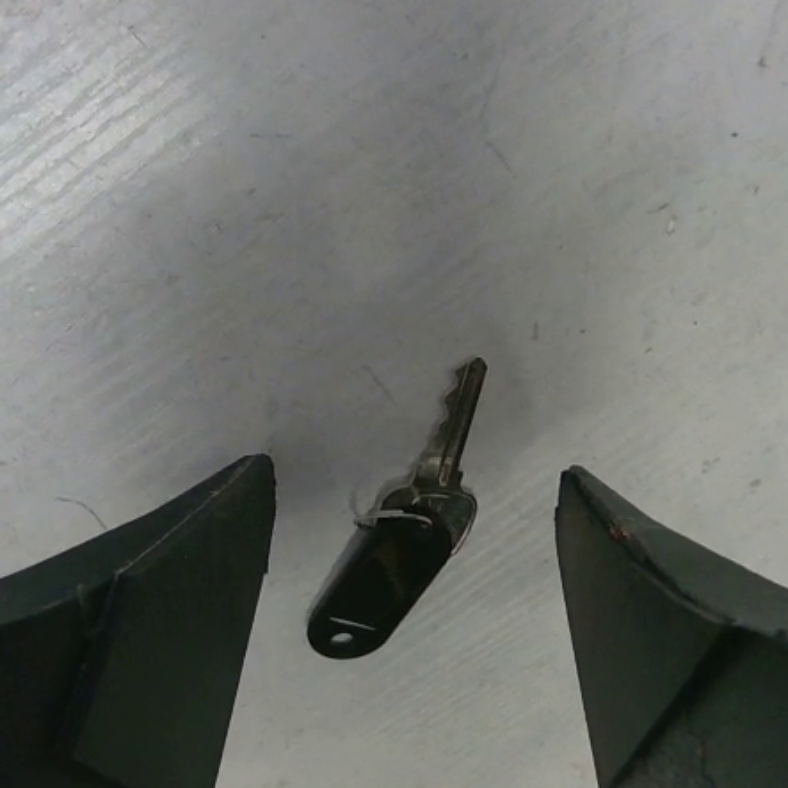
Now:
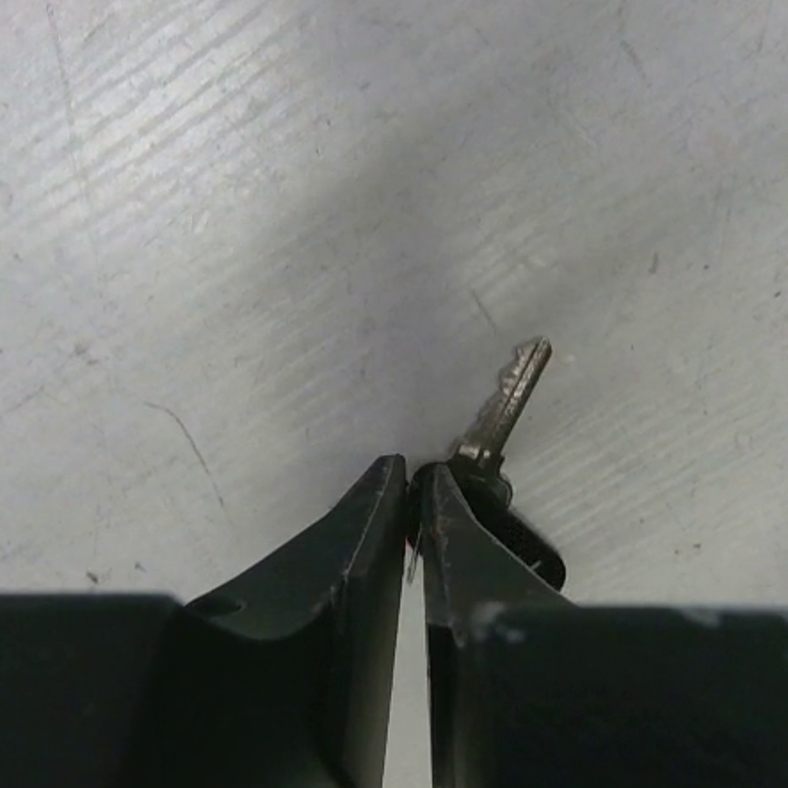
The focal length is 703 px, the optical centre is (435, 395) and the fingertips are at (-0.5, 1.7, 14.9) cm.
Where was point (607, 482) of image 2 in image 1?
[512, 529]
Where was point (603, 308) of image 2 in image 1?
[493, 375]
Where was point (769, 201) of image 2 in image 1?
[632, 270]
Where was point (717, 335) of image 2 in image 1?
[598, 390]
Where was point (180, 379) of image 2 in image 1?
[91, 473]
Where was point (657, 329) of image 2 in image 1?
[543, 390]
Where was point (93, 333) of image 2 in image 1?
out of view
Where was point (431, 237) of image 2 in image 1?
[326, 324]
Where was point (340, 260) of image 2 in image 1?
[240, 350]
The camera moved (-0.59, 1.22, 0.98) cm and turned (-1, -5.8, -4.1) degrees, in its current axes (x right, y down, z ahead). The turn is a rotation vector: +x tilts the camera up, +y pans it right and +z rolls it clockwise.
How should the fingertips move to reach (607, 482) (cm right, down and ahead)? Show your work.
Same point in image 1: (512, 529)
Lens distortion: small
With the camera's turn undone = (512, 529) rotated by (1, 5.8, 4.1) degrees = (575, 526)
Parallax in y = 526 - 482 = 44 px
Pixels from centre = 526 - 395 = 131 px
Depth = (focal length · move down - pixels from centre · move ahead) / parallax = (703 · 1.22 - 131 · 0.98) / 44 = (857.66 - 128.38) / 44 = 729.28 / 44 = 16.6 cm
Right of the camera = (x - centre x) · depth / focal length = (607 - 435) · 16.6 / 703 = 4.1 cm
Down from the camera = (y - centre y) · depth / focal length = (482 - 395) · 16.6 / 703 = 2.1 cm
Offset = (right, down, depth) - fingertips = (4.1, 2.1, 16.6) - (-0.5, 1.7, 14.9) = (4.6, 0.4, 1.7) cm
Between the fingers? maybe
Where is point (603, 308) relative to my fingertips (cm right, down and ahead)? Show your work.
Same point in image 1: (493, 375)
Lens distortion: small
With the camera's turn undone = (493, 375) rotated by (1, 5.8, 4.1) degrees = (567, 369)
Parallax in y = 369 - 308 = 61 px
Pixels from centre = 369 - 395 = -26 px
Depth = (focal length · move down - pixels from centre · move ahead) / parallax = (703 · 1.22 - (-26) · 0.98) / 61 = (857.66 - (-25.48)) / 61 = 883.14 / 61 = 14.5 cm
Right of the camera = (x - centre x) · depth / focal length = (603 - 435) · 14.5 / 703 = 3.5 cm
Down from the camera = (y - centre y) · depth / focal length = (308 - 395) · 14.5 / 703 = -1.8 cm
Offset = (right, down, depth) - fingertips = (3.5, -1.8, 14.5) - (-0.5, 1.7, 14.9) = (4.0, -3.5, -0.4) cm
Between the fingers? no
